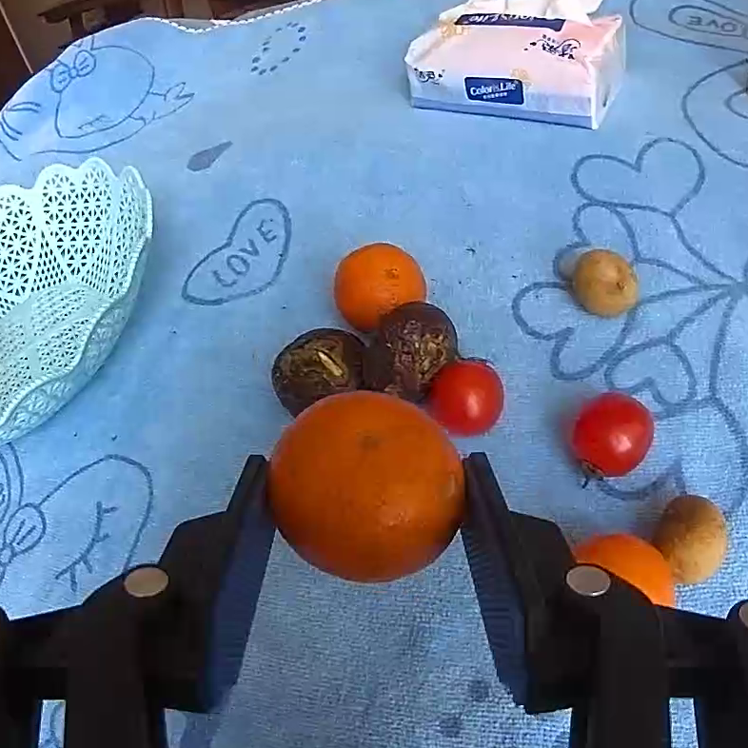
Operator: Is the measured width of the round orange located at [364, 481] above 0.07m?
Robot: no
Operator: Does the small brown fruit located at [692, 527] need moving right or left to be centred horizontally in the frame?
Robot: left
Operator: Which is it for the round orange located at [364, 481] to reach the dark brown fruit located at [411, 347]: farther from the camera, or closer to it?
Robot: farther
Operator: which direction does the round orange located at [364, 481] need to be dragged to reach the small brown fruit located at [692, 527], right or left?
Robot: right
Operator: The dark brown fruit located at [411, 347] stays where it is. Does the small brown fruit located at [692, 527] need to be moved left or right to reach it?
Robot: left
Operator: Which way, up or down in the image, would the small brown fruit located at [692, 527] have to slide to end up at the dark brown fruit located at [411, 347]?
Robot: up
